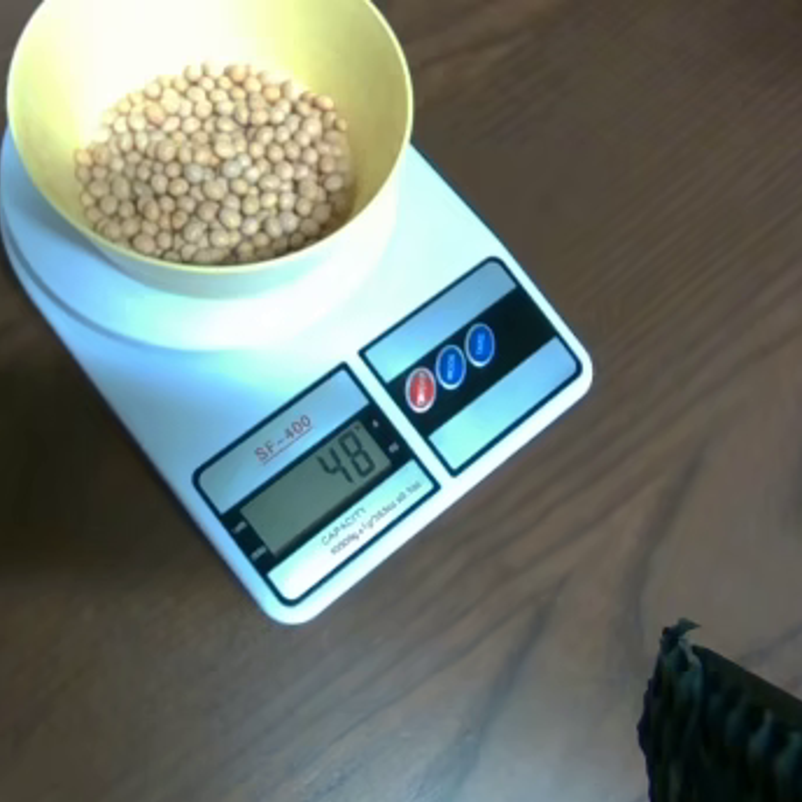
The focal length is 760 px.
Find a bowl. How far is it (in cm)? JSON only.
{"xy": [99, 45], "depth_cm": 24.7}
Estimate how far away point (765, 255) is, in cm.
31.9
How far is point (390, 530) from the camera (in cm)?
25.7
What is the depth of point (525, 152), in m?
0.325
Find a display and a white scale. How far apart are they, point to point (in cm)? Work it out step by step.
Display: at (348, 462), depth ≈ 26.0 cm
White scale: at (322, 399), depth ≈ 26.3 cm
Offset in the image plane ≈ 2.3 cm
Depth offset = 26.3 - 26.0 = 0.3 cm
Distance = √(offset in the image plane² + depth offset²) = √(2.3² + 0.3²) = 2.3 cm
